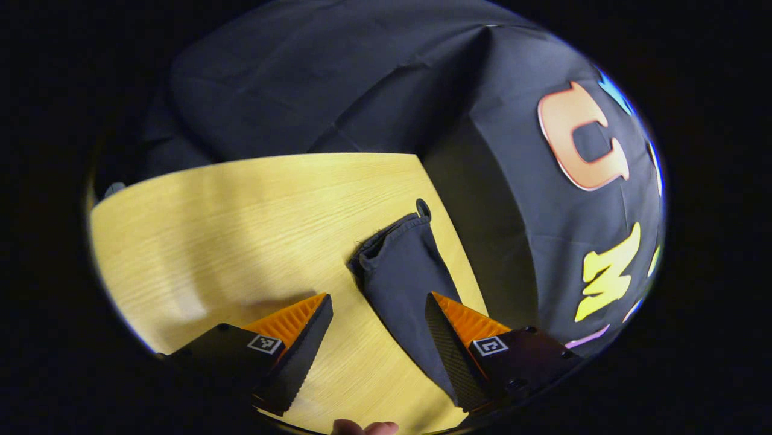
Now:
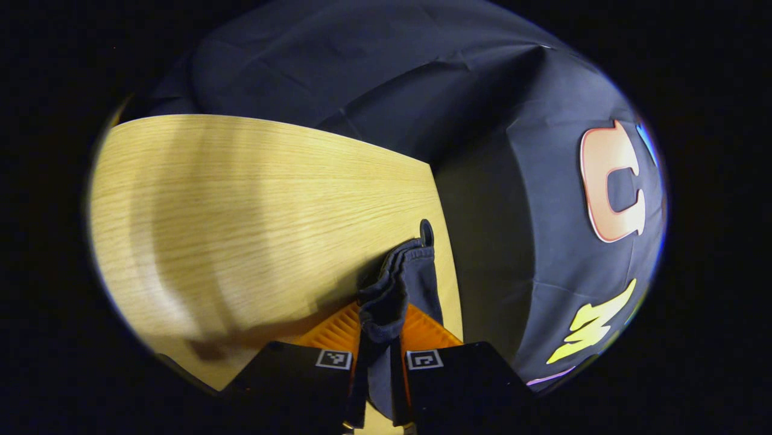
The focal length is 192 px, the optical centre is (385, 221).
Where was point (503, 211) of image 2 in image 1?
[484, 180]
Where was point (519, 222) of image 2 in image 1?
[499, 187]
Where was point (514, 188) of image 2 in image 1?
[487, 160]
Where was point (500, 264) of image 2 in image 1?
[494, 225]
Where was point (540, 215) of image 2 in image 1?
[515, 178]
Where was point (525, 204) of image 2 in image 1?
[500, 171]
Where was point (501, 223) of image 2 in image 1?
[485, 190]
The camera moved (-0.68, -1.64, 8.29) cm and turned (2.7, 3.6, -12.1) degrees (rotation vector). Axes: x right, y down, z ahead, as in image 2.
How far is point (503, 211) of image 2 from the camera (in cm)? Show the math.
Same point in image 1: (484, 180)
Lens distortion: too large to triangulate
Estimated depth ≈ 28.3 cm
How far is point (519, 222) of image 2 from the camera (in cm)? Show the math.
Same point in image 1: (499, 187)
Lens distortion: too large to triangulate
Estimated depth ≈ 26.4 cm
